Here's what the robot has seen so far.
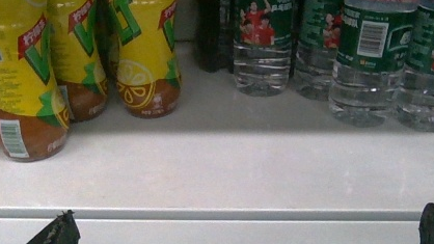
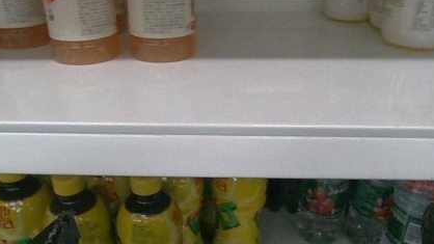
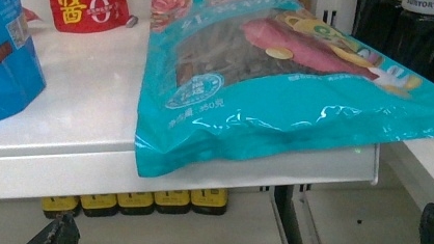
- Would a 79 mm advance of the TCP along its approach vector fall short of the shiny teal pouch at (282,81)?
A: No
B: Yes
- B
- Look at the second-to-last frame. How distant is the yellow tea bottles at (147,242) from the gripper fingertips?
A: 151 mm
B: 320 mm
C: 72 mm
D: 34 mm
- B
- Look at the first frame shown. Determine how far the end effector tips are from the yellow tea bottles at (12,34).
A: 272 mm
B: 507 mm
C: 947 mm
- A
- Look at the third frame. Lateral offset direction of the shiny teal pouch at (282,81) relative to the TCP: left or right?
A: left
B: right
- B
